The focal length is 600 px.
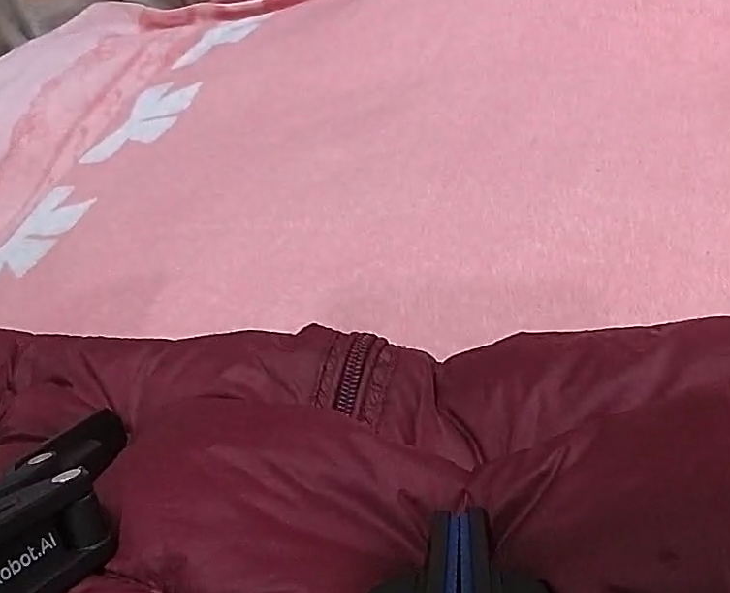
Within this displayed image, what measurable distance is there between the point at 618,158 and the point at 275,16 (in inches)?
16.71

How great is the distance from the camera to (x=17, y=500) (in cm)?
10.3

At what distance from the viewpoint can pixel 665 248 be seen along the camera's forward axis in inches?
6.93

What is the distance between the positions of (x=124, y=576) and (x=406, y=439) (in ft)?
0.232

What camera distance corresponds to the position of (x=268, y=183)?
305 millimetres

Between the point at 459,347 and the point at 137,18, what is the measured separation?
2.145 feet

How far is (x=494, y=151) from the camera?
0.255m

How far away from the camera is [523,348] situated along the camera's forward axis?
13.8 centimetres

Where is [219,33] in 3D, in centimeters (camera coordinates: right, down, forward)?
(-15.6, -27.1, 56.6)

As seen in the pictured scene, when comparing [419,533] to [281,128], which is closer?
[419,533]

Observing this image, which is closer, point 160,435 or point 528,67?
point 160,435

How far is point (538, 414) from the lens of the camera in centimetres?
12.4

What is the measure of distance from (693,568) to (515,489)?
4.1 cm

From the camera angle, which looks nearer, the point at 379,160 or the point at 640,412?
the point at 640,412

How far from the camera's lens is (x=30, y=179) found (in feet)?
1.604

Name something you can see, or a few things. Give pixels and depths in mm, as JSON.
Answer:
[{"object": "pink blanket", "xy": [562, 141], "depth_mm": 244}]

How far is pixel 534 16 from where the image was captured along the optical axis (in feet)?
1.120

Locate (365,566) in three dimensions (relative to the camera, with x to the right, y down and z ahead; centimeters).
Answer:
(-0.1, 4.9, 10.3)
